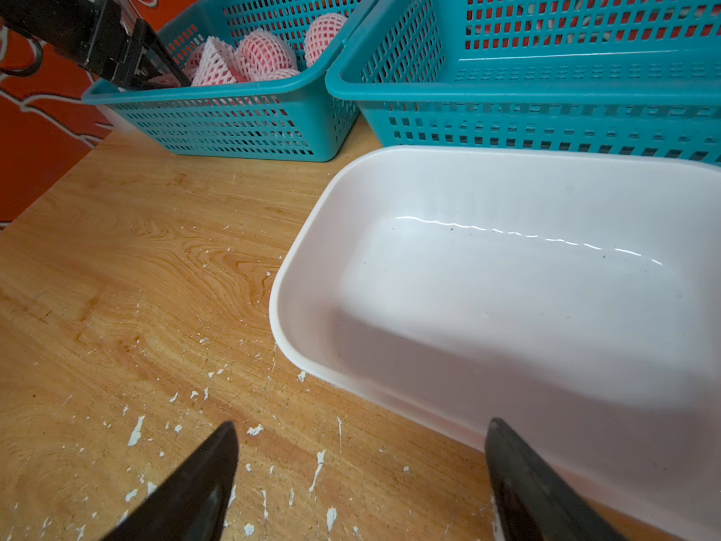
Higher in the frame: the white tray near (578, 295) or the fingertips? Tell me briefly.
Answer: The white tray near (578, 295) is higher in the frame.
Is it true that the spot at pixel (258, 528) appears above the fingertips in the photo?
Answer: No.
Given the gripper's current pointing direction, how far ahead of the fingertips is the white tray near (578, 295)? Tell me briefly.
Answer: 10.8 centimeters ahead.
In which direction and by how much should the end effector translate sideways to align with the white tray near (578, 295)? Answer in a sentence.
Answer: My estimate is 14.0 centimeters to the right.
